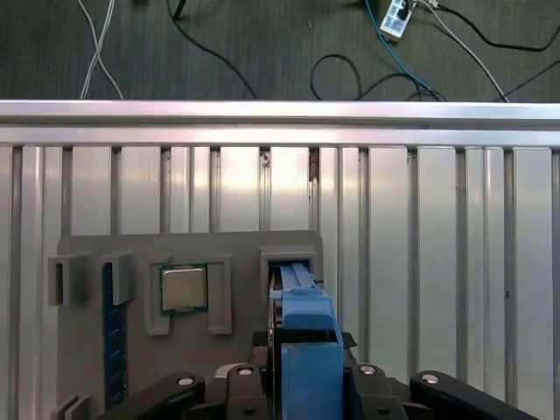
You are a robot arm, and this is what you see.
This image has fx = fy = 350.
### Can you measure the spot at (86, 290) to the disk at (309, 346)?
8.5 inches.

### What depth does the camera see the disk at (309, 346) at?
4.7 inches.

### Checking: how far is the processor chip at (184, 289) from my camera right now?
10.2 inches.

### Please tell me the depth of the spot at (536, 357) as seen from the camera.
11.0 inches.

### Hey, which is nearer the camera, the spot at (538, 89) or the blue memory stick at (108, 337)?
The blue memory stick at (108, 337).

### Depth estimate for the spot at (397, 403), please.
3.6 inches.

